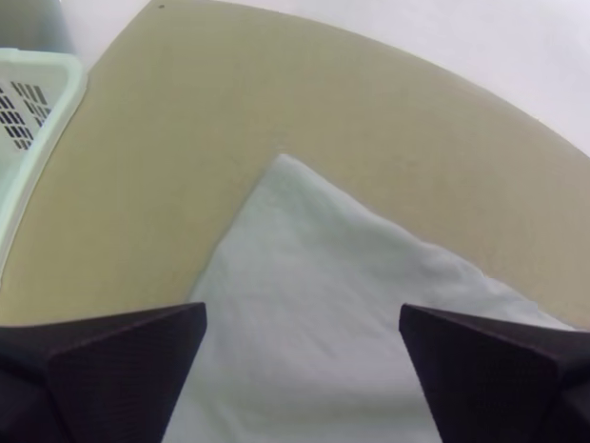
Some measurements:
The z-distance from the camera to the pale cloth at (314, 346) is 21 cm.
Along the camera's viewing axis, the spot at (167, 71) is 27 cm out.
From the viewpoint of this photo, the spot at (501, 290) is 24 cm away.
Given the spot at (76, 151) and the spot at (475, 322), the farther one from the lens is the spot at (76, 151).
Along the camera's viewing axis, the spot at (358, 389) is 20 cm out.
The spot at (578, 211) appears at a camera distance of 28 cm.
